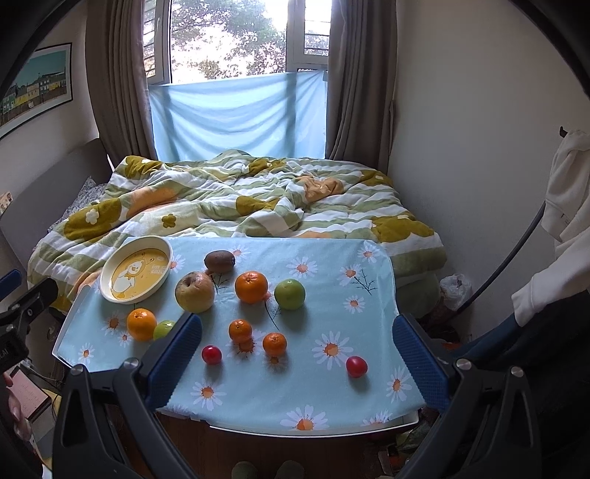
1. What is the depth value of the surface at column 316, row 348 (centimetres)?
I'd estimate 33.3 centimetres.
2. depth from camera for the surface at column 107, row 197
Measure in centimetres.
I'd say 86.8 centimetres.
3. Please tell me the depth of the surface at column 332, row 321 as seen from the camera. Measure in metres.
Roughly 0.370 metres.
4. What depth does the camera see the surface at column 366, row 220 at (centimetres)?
About 81.6 centimetres.
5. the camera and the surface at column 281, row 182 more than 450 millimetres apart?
yes
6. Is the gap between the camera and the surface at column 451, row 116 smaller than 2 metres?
yes
